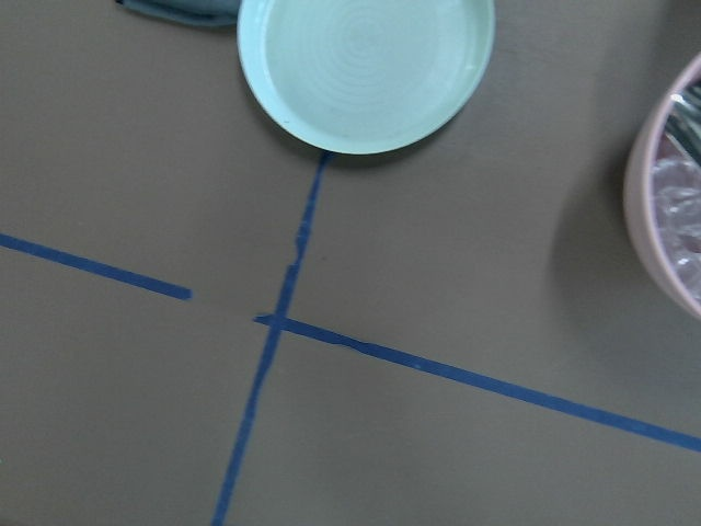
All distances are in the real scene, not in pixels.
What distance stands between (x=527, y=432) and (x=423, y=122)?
0.246m

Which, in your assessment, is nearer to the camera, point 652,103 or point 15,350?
point 652,103

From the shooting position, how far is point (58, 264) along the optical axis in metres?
0.409

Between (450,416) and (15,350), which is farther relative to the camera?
(15,350)

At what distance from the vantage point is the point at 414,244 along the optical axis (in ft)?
1.273

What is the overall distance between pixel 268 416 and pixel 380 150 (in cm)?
22.1

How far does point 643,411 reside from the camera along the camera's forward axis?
37.5cm

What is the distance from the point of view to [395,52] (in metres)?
0.387

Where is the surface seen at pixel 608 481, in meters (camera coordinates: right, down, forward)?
(0.191, 0.164, 0.377)

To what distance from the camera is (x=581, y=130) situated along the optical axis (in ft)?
1.244

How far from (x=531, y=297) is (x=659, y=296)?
0.305ft

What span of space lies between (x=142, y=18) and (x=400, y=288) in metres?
0.298

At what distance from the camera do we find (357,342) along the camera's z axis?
1.280 ft

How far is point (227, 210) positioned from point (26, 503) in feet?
0.953

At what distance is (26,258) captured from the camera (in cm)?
41.1

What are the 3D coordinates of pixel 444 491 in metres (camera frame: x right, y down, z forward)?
(0.070, 0.175, 0.386)

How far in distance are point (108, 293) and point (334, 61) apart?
0.838ft

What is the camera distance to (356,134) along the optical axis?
38.6cm

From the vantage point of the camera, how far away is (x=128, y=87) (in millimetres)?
406

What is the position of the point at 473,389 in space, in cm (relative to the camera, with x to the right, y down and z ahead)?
(9.2, 9.7, 38.4)

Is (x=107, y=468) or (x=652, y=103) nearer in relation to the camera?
(x=652, y=103)
